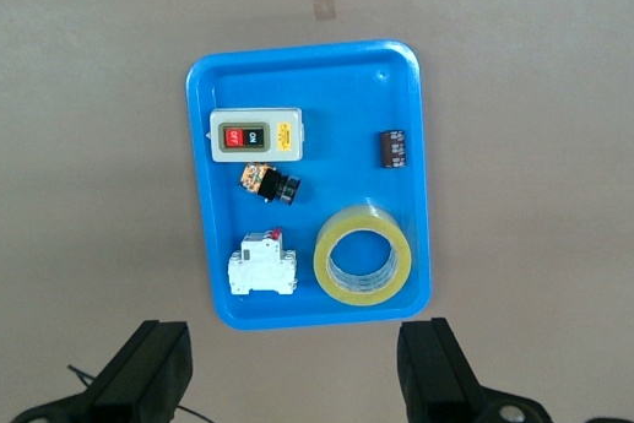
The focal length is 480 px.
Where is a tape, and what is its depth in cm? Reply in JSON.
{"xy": [374, 288], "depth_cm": 56.1}
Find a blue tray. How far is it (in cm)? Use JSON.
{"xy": [355, 90], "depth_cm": 56.2}
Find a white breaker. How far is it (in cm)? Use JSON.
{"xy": [260, 267], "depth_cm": 56.2}
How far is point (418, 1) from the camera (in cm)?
54.5
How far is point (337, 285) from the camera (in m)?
0.552
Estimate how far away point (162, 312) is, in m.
0.611
